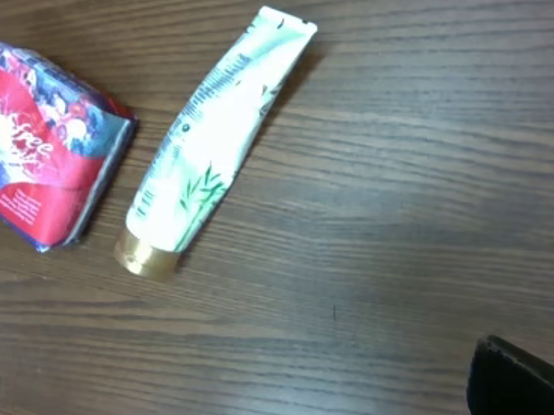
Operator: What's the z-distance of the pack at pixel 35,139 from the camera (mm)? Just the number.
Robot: 340
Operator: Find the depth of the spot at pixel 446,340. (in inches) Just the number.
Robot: 13.5
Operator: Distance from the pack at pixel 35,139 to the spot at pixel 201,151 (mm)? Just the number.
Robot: 124
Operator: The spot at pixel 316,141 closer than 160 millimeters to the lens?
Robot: No
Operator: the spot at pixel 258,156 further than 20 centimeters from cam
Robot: Yes
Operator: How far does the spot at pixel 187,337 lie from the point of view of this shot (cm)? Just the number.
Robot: 38.7
